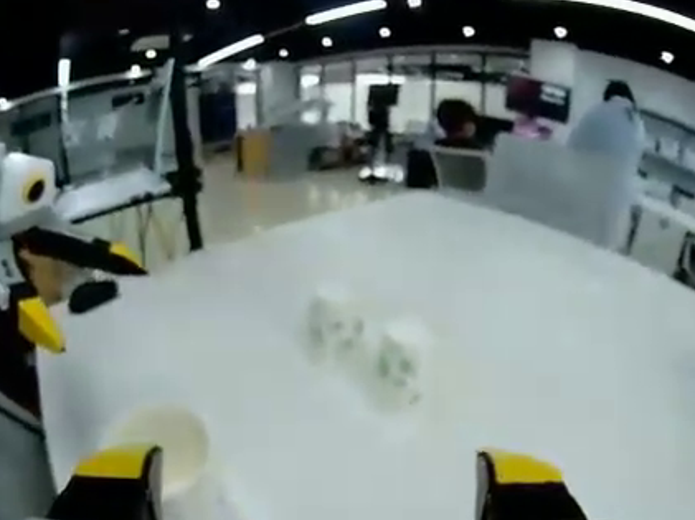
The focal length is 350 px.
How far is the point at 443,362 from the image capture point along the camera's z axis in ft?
1.29

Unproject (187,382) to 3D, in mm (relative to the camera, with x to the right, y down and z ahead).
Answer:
(-177, 133, 342)

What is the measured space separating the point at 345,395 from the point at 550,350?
292 mm

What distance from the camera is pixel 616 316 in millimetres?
497

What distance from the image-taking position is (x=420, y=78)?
16.873ft

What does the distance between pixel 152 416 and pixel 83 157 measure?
6.06 m

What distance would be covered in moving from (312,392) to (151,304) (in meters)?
0.32

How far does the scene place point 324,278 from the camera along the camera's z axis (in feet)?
1.91

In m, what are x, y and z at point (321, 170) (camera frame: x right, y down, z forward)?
(-0.392, -1.397, 5.347)

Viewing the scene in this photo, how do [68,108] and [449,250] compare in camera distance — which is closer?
[449,250]

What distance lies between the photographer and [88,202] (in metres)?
0.56

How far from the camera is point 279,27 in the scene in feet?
14.65

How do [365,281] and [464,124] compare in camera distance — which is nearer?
[365,281]

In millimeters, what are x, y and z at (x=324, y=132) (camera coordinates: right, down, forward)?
(-326, -1982, 5195)

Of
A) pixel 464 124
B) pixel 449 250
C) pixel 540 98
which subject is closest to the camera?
pixel 449 250

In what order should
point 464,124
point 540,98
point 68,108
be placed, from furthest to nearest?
point 68,108, point 540,98, point 464,124

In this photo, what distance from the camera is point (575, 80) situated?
3.50m

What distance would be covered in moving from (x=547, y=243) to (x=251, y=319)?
2.479 feet

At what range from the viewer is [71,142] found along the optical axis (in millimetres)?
4078

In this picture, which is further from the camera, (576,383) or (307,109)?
(307,109)

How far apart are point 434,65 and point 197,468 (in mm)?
6063

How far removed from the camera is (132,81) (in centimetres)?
449.8

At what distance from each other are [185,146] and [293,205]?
329.5 cm
